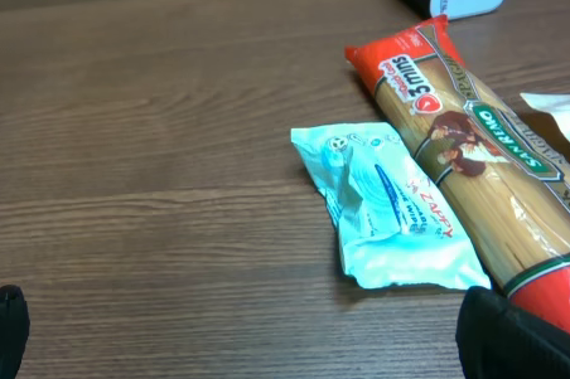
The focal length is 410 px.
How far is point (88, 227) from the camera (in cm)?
29.5
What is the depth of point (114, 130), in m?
0.370
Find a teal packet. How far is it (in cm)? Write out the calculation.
Pixel: (405, 243)
Opposite edges: (337, 229), (438, 189)
Span in the image = √((438 − 337)² + (229 − 189)²) = 109 px
True span ≈ 6.7 cm
Distance from the camera = focal length × true span / span in the image = 410 × 6.7 / 109 = 25.2 cm
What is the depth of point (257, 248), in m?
0.268
